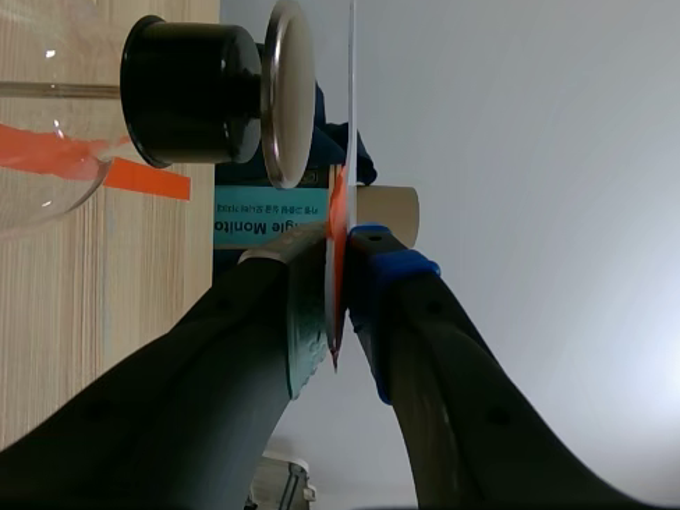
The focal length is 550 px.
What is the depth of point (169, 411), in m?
0.066
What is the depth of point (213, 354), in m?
0.078
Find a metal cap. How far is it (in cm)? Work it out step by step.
Position in the image: (286, 64)
Edge pixels: (287, 0), (287, 187)
Size in the image = 187 - 0 = 187 px
Real size: about 4.8 cm
Depth = focal length * real size / size in the image = 550 * 4.8 / 187 = 14.1 cm
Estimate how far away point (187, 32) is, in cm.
13.1
